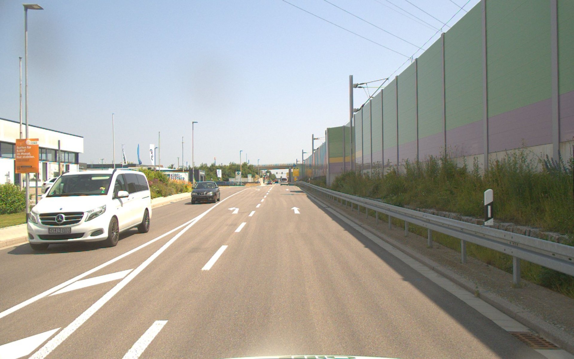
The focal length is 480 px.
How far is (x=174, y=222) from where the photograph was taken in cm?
1896

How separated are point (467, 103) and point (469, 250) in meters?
7.63

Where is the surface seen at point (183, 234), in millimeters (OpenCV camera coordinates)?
(-3214, 1621, 14311)

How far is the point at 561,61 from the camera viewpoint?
10813 millimetres

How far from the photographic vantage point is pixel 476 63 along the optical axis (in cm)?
1539

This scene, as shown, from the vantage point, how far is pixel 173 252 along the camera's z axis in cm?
1041

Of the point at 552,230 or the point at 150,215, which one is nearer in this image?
the point at 552,230

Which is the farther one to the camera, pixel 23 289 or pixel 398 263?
pixel 398 263

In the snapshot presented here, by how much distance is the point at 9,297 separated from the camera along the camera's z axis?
673 centimetres

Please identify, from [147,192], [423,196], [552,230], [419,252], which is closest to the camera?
[552,230]

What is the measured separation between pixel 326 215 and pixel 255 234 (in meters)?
7.68

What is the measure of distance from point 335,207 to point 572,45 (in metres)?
15.9

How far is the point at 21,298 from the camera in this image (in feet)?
21.7

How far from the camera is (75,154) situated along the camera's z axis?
216ft

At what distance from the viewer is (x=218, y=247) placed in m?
11.0

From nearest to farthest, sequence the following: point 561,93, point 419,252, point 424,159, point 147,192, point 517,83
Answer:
point 419,252
point 561,93
point 517,83
point 147,192
point 424,159

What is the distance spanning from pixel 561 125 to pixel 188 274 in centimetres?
871

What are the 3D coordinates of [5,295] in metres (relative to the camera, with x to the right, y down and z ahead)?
(-4.04, 1.60, 6.82)

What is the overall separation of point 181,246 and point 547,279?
7673mm

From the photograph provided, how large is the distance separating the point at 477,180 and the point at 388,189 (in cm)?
788

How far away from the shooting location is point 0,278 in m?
8.23

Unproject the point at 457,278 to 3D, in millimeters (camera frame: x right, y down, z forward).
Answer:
(2588, 1524, 7552)

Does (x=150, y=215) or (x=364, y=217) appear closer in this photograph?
(x=150, y=215)
